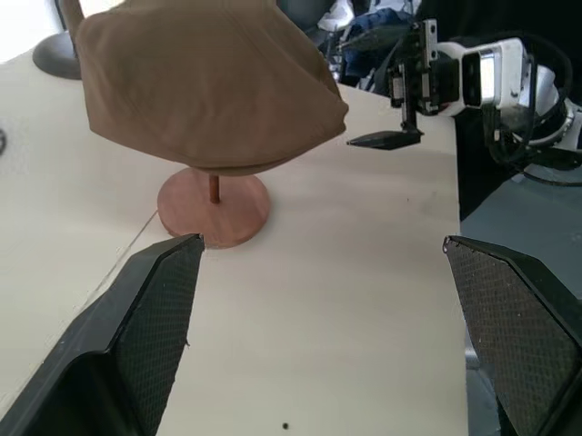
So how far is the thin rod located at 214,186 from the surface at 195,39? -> roughly 0.19 m
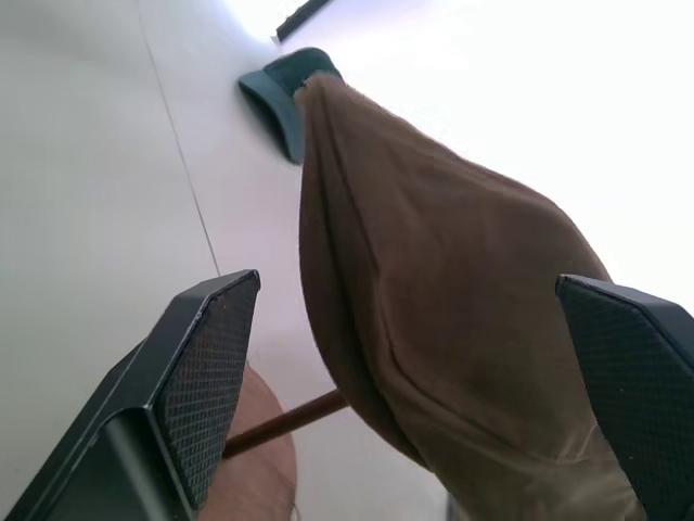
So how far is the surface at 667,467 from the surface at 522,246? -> roughly 0.08 m
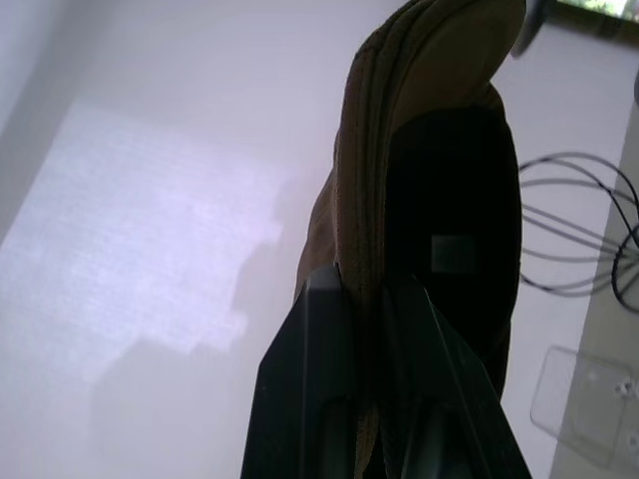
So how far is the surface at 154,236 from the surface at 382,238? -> roughly 0.51 m
